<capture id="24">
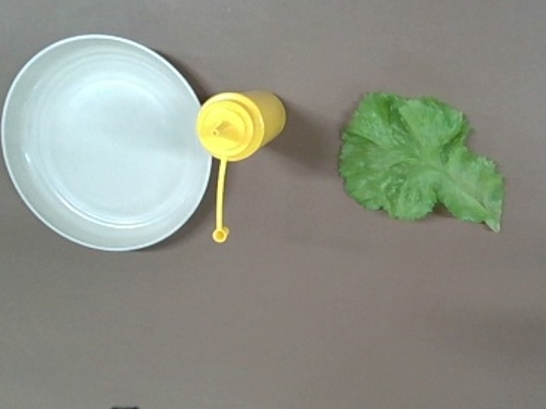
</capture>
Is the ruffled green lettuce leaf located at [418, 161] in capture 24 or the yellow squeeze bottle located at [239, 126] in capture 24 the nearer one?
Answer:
the yellow squeeze bottle
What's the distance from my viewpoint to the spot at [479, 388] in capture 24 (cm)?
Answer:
55.8 cm
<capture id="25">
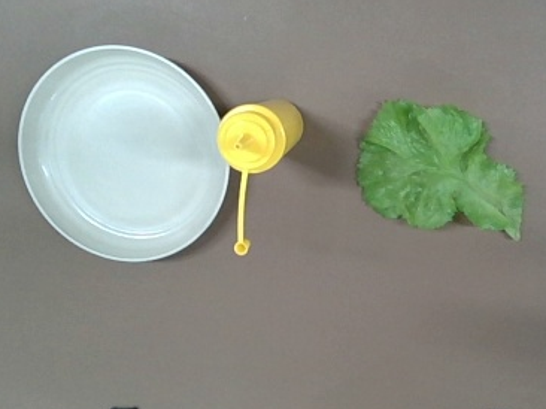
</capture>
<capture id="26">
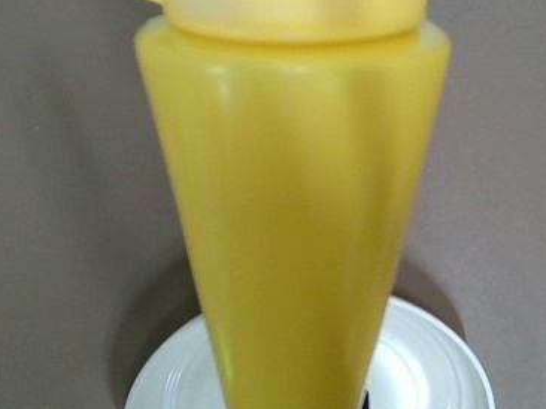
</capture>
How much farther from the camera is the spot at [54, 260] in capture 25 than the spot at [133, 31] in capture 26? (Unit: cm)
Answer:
36.2 cm
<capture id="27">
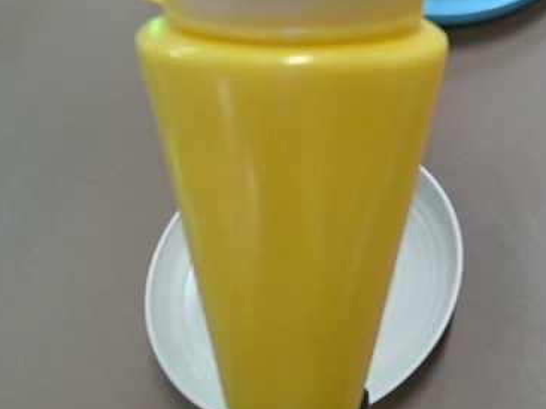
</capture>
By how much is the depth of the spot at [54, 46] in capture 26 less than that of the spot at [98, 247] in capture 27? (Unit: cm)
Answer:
18.8 cm
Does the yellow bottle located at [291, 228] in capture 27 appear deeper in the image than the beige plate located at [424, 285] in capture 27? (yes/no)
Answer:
no
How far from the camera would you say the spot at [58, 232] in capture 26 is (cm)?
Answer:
29.1 cm
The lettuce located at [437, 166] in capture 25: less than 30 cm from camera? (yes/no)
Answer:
no
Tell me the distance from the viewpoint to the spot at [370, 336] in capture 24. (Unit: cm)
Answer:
56.9 cm
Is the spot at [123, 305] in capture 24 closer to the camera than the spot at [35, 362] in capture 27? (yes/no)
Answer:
no
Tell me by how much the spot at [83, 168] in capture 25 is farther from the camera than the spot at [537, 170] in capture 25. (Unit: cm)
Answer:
8.1 cm
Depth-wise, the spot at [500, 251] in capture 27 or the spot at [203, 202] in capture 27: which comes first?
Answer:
the spot at [203, 202] in capture 27
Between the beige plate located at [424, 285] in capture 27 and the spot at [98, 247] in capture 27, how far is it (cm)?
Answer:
24.4 cm
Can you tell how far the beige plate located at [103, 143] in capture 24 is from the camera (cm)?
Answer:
57.5 cm
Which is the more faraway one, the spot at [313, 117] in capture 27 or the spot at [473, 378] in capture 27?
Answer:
the spot at [473, 378] in capture 27
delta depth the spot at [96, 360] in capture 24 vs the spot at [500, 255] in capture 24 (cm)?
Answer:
10.7 cm
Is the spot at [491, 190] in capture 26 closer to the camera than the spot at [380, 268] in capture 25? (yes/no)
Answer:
yes
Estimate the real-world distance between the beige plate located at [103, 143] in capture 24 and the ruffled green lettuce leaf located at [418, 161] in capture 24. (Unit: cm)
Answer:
29.7 cm
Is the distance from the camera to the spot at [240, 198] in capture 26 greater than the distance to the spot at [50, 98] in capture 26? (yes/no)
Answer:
no
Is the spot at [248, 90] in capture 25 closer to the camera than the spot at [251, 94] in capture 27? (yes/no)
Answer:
no
